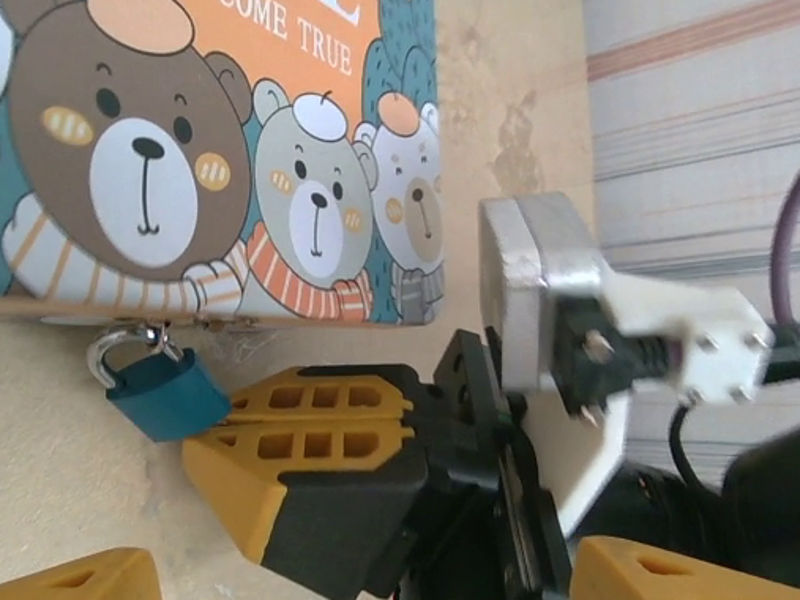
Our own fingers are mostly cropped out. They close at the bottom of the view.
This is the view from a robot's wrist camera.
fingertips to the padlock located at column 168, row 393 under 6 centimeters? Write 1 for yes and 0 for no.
0
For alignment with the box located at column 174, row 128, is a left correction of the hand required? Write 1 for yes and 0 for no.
1
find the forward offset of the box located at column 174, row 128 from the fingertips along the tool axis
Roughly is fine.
5 centimeters
